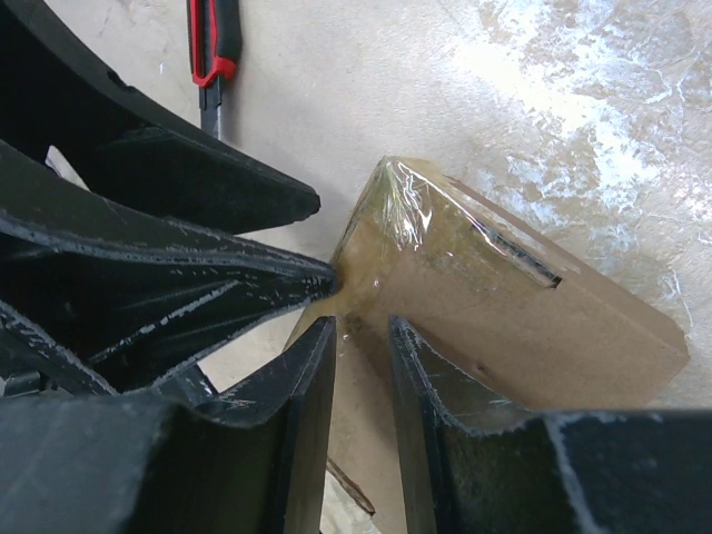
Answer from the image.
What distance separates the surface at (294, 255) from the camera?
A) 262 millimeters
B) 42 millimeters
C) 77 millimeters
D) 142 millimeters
D)
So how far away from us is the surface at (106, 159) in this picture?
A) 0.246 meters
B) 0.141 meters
B)
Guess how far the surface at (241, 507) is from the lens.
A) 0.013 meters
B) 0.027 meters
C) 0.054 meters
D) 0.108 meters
C)
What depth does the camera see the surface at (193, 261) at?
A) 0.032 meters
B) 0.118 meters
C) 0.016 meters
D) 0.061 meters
B)
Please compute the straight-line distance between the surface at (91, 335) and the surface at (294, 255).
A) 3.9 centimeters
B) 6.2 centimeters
B)
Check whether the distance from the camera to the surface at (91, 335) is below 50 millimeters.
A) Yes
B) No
B)
